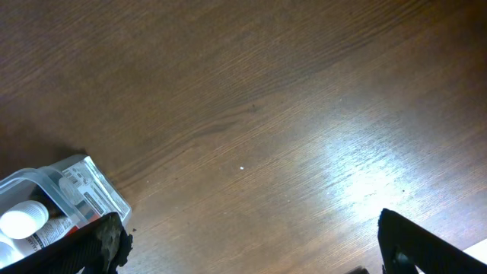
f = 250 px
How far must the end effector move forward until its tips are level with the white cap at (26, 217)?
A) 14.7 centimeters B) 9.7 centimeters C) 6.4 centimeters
B
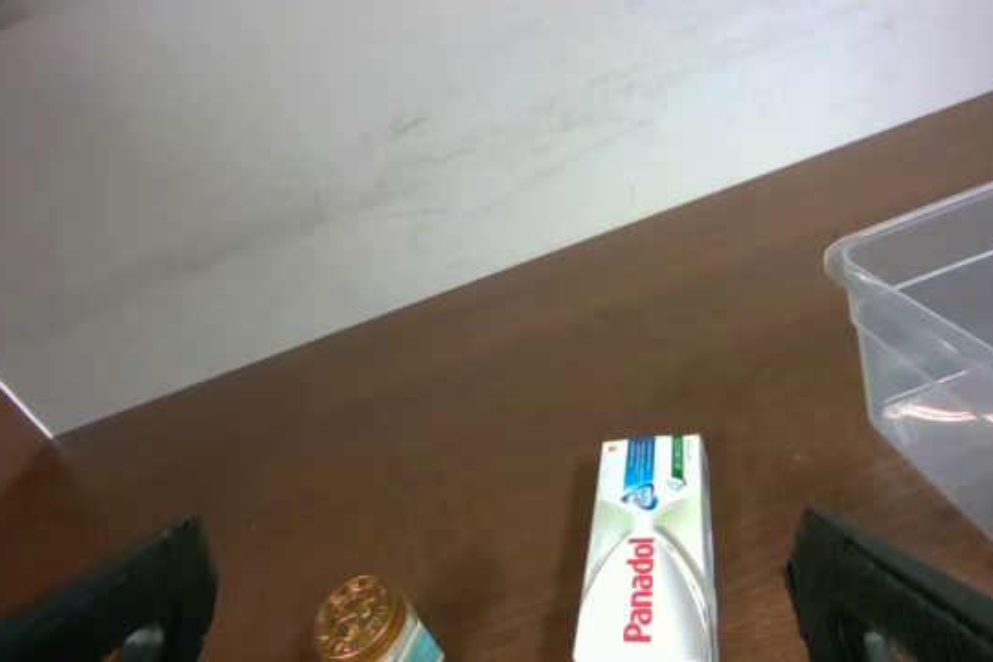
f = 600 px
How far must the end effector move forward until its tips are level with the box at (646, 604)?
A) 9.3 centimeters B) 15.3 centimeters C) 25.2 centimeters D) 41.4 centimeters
A
